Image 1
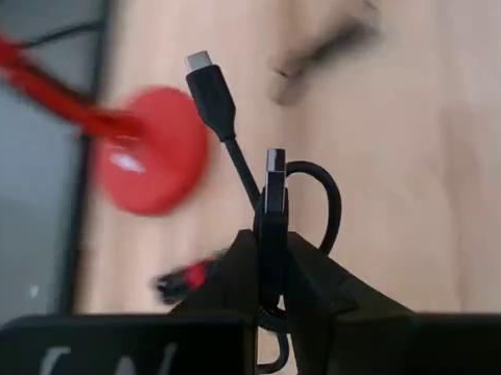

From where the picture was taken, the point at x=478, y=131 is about 27 cm away.
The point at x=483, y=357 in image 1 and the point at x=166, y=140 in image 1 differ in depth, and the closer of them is the point at x=483, y=357 in image 1.
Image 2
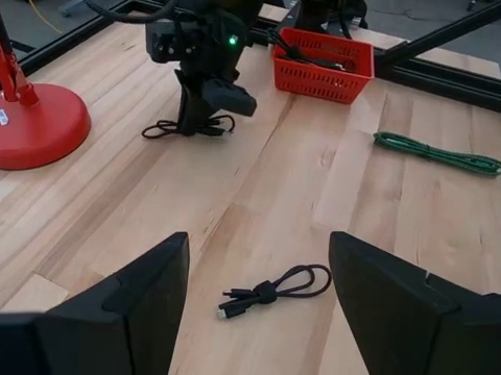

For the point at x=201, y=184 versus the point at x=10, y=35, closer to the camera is the point at x=201, y=184.
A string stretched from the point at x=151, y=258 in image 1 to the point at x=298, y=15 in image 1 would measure 30 cm.
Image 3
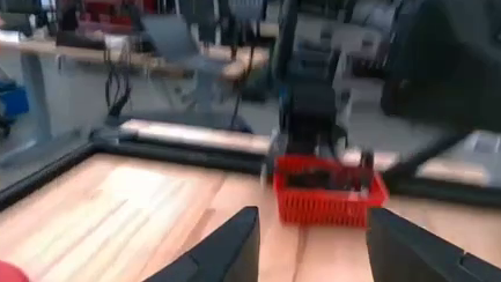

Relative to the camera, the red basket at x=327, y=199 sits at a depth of 48 cm.
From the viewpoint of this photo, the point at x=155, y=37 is 191 cm away.
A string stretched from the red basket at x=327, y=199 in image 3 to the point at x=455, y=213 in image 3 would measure 23 cm.
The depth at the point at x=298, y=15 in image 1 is 35 cm.
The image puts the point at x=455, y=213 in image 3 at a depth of 55 cm.
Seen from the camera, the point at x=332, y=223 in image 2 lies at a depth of 39 cm.
